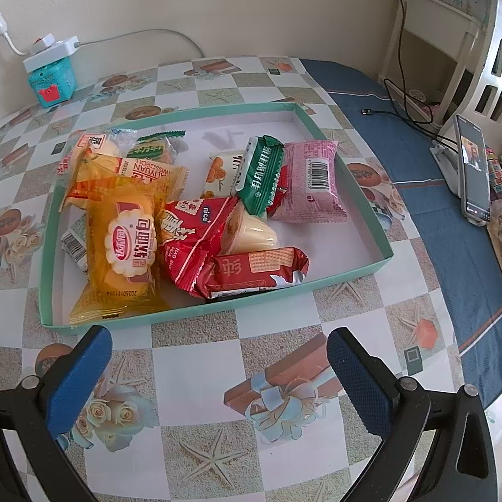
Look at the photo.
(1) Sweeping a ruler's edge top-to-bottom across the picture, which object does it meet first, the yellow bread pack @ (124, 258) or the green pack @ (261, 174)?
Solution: the green pack
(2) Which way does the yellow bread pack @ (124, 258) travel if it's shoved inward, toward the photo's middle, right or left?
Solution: right
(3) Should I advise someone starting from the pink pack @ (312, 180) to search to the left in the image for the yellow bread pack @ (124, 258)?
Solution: yes
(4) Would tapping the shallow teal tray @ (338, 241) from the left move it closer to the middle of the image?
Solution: no
